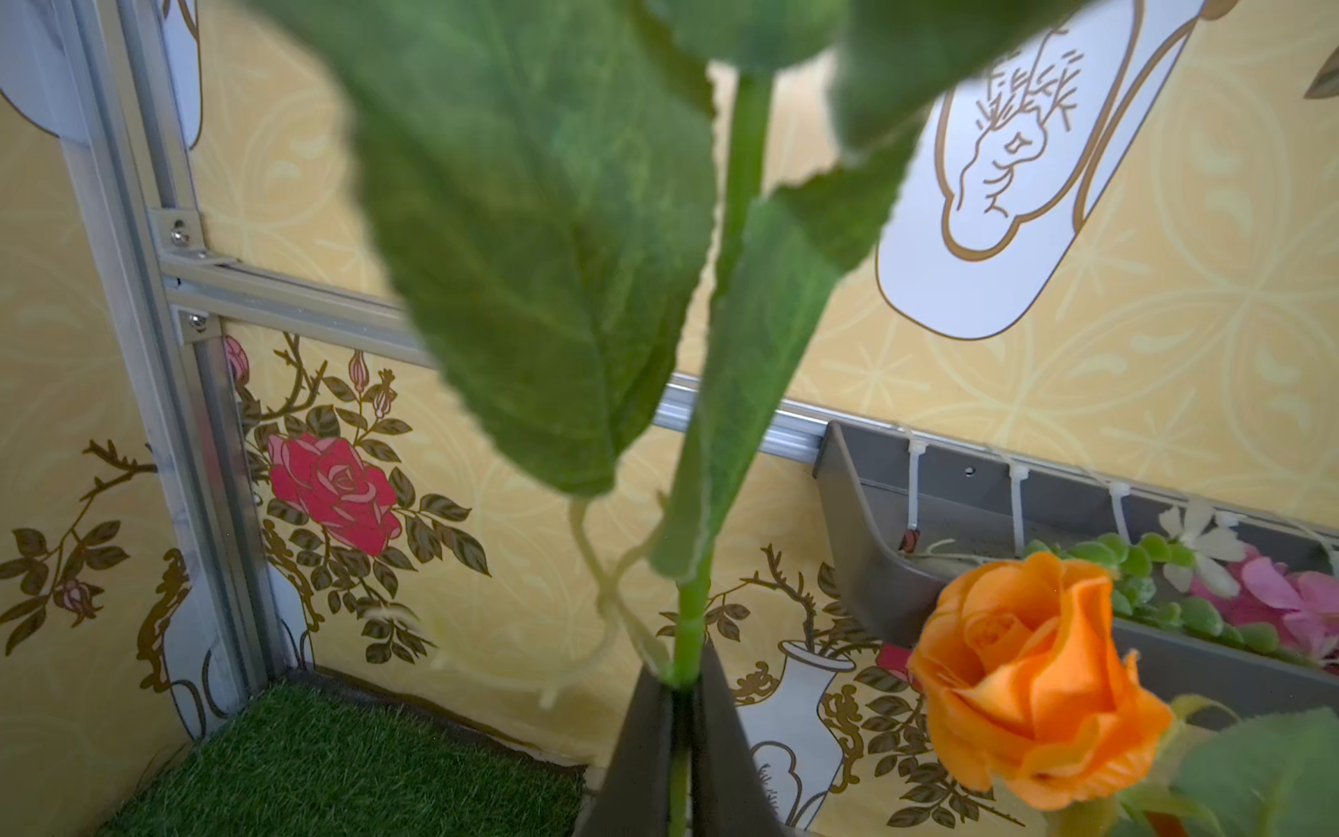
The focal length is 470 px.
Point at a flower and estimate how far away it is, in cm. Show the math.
Pixel: (1043, 716)
Edge pixels: (929, 733), (1115, 649)
Apparent size = √((1115 − 929)² + (733 − 649)²) = 204 px
Actual size ≈ 5.9 cm
Distance from the camera = focal length × actual size / apparent size = 470 × 5.9 / 204 = 13.6 cm
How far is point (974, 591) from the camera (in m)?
0.162
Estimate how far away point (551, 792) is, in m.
0.438
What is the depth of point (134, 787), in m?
0.406
